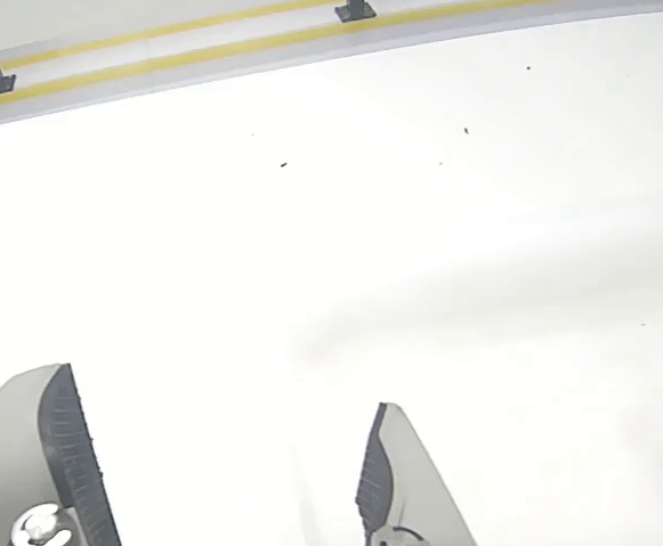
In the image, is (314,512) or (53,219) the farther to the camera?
(53,219)

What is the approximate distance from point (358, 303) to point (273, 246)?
0.060 m

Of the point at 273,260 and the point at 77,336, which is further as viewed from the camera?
the point at 273,260

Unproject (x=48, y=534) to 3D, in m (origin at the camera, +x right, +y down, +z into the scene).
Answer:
(-0.043, 0.039, 0.072)

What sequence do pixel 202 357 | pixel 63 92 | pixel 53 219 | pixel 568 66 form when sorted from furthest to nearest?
1. pixel 63 92
2. pixel 568 66
3. pixel 53 219
4. pixel 202 357

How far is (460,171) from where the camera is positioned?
1.105 ft

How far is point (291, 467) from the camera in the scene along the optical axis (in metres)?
0.189

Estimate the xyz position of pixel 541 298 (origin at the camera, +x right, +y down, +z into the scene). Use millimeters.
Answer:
(88, 12, 255)

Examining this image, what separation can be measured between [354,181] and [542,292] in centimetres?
12.1

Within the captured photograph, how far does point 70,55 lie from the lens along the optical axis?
2.170m

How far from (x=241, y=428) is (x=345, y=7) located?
2.422 meters

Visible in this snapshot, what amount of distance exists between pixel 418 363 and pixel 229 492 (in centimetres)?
9.2

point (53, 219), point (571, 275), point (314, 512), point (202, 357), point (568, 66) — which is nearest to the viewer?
point (314, 512)

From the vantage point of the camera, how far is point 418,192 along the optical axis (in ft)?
1.061

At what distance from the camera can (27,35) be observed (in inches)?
79.16

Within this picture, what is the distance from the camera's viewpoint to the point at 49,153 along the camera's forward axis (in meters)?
0.360

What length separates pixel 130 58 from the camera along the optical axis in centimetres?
215.4

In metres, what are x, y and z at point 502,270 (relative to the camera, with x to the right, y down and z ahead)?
(0.077, 0.000, 0.275)

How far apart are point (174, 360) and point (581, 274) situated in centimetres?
18.3

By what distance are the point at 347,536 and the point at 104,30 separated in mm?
2305

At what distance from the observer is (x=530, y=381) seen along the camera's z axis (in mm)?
220

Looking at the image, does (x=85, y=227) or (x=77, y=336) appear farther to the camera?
(x=85, y=227)

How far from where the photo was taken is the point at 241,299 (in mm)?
260
